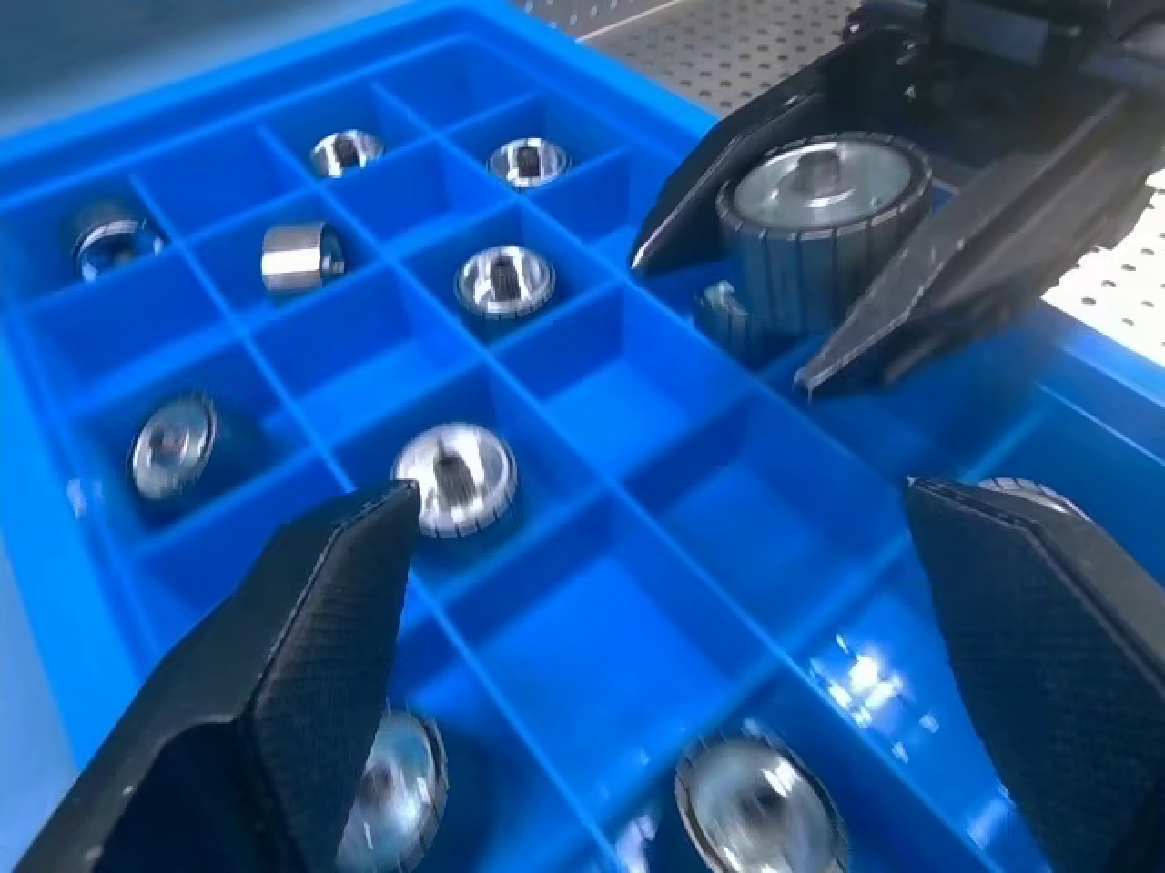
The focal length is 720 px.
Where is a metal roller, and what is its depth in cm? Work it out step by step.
Position in the image: (814, 219)
Edge pixels: (741, 303), (877, 134)
Apparent size = √((877 − 741)² + (303 − 134)²) = 217 px
True size ≈ 4.0 cm
Distance = focal length × true size / apparent size = 720 × 4.0 / 217 = 13.3 cm
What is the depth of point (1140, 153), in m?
0.122
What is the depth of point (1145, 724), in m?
0.060
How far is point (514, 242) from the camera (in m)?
0.254
